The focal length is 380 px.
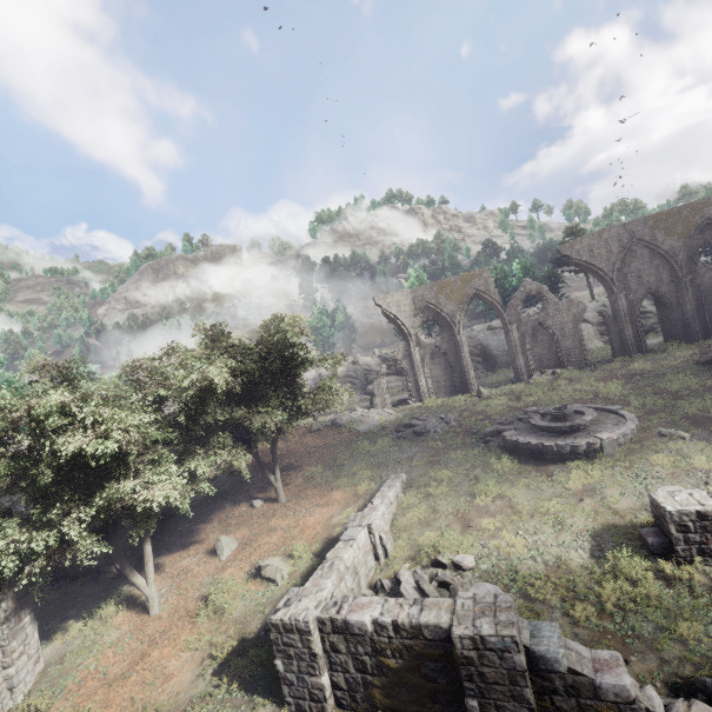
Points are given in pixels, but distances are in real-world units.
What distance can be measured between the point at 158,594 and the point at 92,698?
13.0 feet

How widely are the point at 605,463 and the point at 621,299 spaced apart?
18.2 meters

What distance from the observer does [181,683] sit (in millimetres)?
10844

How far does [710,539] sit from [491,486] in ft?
23.8

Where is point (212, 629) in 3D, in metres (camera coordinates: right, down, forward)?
(-4.92, 9.39, 12.61)

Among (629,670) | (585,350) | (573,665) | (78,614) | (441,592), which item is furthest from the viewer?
(585,350)

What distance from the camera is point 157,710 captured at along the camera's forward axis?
1020cm

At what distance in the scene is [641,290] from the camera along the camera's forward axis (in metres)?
28.5

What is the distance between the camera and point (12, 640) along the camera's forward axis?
1162 centimetres

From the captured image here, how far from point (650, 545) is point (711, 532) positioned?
1.49 metres

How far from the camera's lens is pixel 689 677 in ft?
25.8

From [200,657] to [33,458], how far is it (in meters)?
8.05

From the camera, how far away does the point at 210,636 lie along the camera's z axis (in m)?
12.2

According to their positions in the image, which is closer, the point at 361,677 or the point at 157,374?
the point at 361,677

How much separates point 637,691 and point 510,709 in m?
2.41

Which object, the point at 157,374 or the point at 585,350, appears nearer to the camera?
the point at 157,374

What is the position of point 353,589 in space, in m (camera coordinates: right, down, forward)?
(-0.08, 7.46, 11.84)

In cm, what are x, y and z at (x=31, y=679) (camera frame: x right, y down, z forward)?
(-1075, 1074, 1201)

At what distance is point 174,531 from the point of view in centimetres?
1951

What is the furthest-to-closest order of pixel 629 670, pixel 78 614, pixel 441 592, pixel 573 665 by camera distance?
pixel 78 614, pixel 441 592, pixel 629 670, pixel 573 665

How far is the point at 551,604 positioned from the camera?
10.5 metres

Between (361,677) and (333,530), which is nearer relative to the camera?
(361,677)

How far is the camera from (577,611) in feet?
32.7
